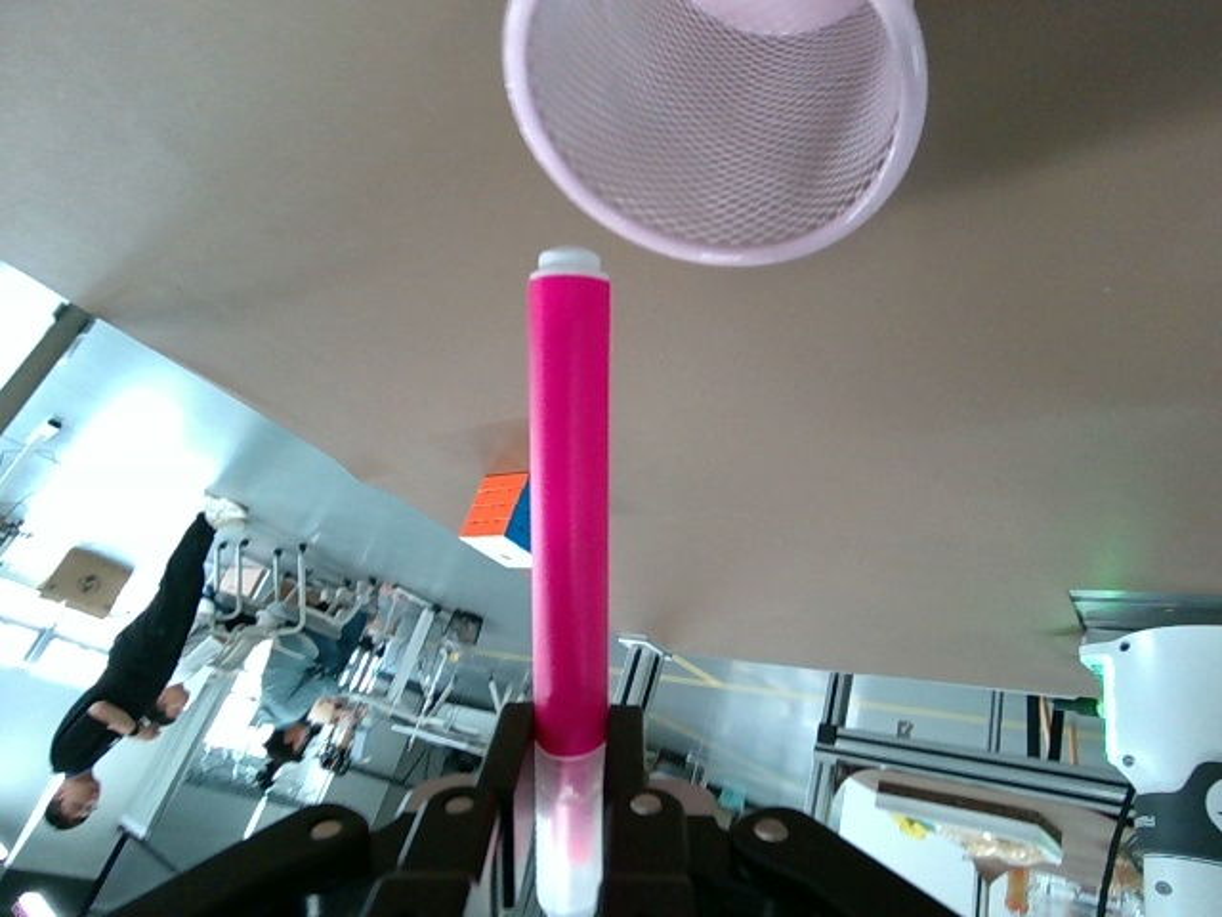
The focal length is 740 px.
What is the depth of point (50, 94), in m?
0.362
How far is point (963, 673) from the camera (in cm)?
78.7
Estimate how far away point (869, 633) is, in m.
0.756
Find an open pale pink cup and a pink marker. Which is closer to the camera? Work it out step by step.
Open pale pink cup: pixel (715, 117), depth ~ 21.8 cm
Pink marker: pixel (568, 499), depth ~ 13.7 cm
Comparison: 13.7 < 21.8
Answer: pink marker
